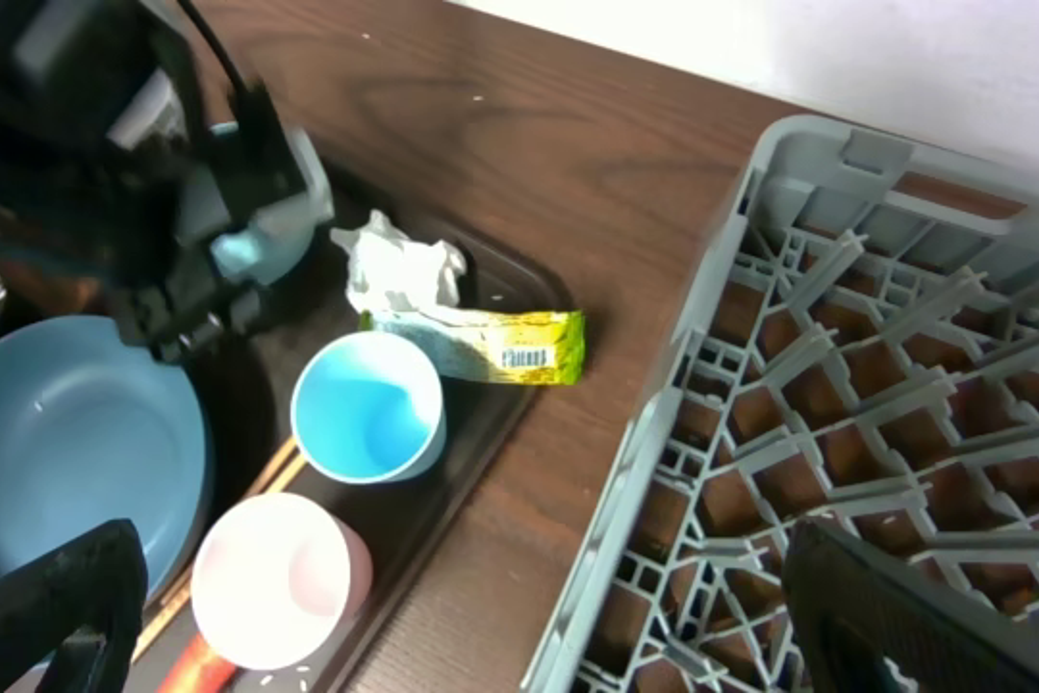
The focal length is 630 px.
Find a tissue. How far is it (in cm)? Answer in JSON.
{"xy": [406, 272], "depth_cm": 39.5}
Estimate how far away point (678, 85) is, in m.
0.45
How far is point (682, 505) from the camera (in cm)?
35.1
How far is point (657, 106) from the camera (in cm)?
45.0
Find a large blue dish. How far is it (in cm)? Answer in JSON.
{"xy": [56, 443], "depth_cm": 41.6}
